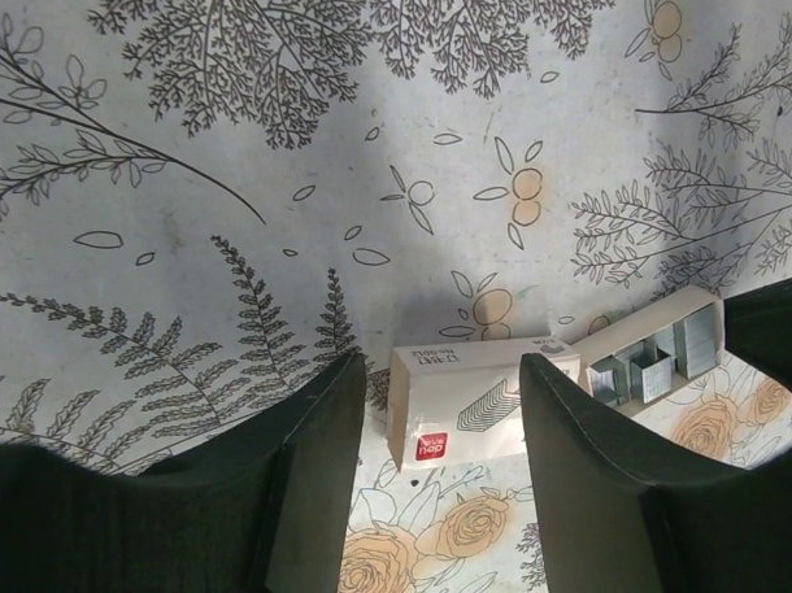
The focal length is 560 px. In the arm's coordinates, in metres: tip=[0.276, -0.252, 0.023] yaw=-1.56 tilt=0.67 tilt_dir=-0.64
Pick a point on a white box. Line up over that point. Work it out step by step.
White box: at (456, 414)
Going straight down, the gripper lands at: (444, 356)
Offset right in the picture ≈ 0.001 m
Offset up in the picture ≈ -0.016 m
Picture right, in the arm's axes = (cos(yaw), sin(yaw)) = (cos(-1.56), sin(-1.56)) = (0.011, -1.000)
Picture up, in the arm's axes = (-sin(yaw), cos(yaw)) = (1.000, 0.011)
Move = offset right × picture right + offset up × picture up = 0.001 × (0.011, -1.000) + (-0.016) × (1.000, 0.011) = (-0.016, -0.001) m
Target = tip + move = (0.276, -0.252) + (-0.016, -0.001) = (0.260, -0.253) m
Distance to move = √((-0.016)² + (-0.001)²) = 0.016 m
Lined up already (within 0.02 m)? 0.016 < 0.02, so yes
